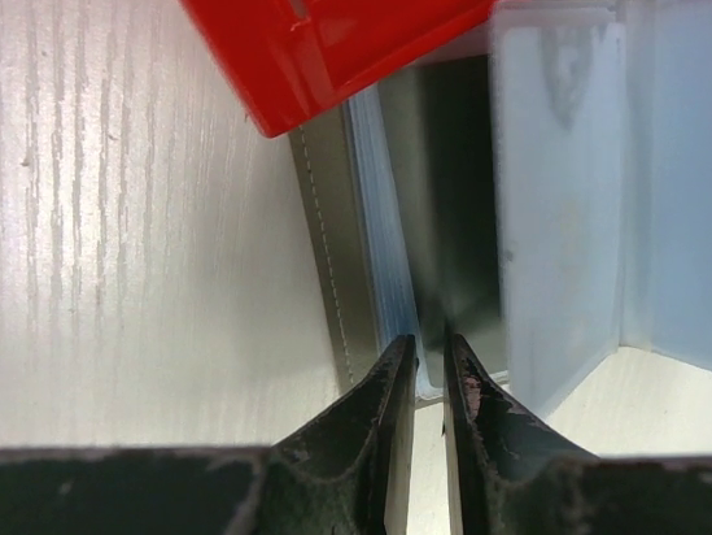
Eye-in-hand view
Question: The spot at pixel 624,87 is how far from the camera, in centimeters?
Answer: 13 centimeters

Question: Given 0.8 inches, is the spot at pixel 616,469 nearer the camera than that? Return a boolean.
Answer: False

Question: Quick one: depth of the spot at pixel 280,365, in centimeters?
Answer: 15 centimeters

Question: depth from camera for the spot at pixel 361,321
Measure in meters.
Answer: 0.14 meters

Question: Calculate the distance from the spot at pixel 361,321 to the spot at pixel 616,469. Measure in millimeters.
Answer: 114 millimeters

